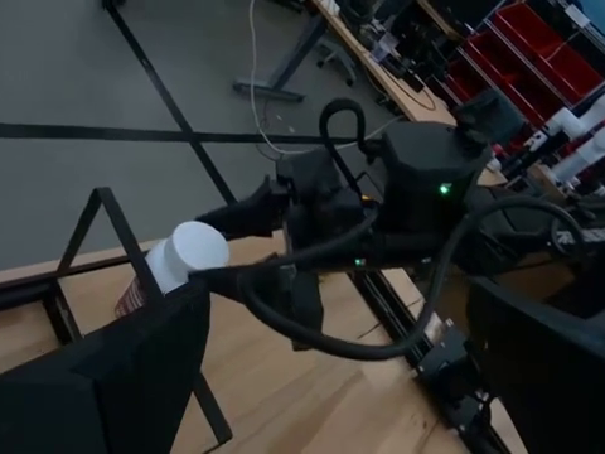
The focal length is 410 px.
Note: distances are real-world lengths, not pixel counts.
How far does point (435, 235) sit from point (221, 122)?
87.66 inches

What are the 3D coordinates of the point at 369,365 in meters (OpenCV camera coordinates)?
(0.106, 0.216, 0.635)

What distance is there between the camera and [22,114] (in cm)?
156.5

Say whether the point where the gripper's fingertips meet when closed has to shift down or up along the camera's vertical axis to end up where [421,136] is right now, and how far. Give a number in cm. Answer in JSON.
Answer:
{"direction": "up", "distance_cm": 8.4}

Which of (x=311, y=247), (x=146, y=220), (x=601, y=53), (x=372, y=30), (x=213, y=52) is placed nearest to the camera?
(x=311, y=247)

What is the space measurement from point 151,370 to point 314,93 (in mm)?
3588

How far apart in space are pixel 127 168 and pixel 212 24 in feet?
6.135

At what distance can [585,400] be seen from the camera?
0.068m

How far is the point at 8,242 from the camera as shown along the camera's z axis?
4.079 ft

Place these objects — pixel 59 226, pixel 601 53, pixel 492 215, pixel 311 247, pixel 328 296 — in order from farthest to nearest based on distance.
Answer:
pixel 601 53, pixel 59 226, pixel 328 296, pixel 492 215, pixel 311 247

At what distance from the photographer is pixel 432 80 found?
2.770 m

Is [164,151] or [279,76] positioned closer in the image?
[164,151]

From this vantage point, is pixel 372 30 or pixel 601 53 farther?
pixel 601 53

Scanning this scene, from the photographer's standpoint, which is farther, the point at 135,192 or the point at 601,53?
the point at 601,53

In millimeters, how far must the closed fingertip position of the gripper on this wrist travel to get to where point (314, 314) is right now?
167

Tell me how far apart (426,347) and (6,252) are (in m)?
1.222

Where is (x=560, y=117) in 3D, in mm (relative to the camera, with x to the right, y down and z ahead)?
(1259, -532, 1962)

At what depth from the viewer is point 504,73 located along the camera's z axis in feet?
11.965

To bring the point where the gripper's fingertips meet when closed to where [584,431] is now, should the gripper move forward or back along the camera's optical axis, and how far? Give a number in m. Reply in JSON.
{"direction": "back", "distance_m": 0.041}

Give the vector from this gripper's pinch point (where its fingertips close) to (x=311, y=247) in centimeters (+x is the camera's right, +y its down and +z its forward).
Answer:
(-0.5, -0.4, 20.1)

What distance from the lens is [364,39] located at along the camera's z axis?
7.371 feet

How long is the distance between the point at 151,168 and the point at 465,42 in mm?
3196

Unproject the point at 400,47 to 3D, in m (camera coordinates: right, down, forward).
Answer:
(0.599, -1.099, 2.489)

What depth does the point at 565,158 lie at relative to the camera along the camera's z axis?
197.7 cm

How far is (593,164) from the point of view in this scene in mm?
1930

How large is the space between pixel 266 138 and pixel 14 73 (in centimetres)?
132.4

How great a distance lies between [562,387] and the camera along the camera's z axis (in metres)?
0.073
